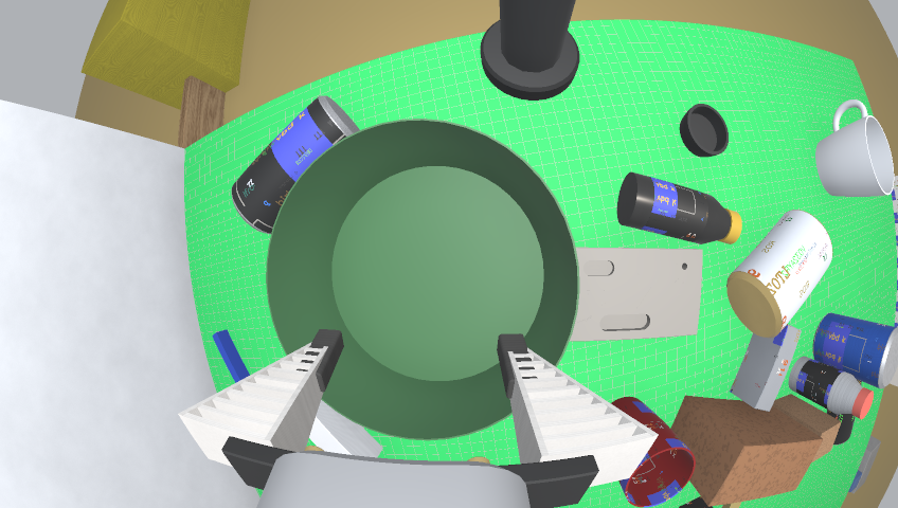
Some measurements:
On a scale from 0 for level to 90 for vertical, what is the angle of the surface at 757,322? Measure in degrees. 90 deg.
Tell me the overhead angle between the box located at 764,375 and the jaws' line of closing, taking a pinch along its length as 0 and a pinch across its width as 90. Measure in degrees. 72 deg.
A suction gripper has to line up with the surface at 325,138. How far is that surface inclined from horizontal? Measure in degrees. 33 deg.
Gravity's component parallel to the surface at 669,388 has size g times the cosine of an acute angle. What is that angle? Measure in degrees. 90 deg.
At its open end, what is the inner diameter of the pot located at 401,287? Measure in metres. 0.209m.
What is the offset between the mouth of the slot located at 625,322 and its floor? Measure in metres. 0.006m.
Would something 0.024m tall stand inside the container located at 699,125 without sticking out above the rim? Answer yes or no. No.
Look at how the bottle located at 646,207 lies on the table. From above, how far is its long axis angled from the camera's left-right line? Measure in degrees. 10 deg.
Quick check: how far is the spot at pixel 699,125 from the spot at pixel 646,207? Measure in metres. 0.130m.
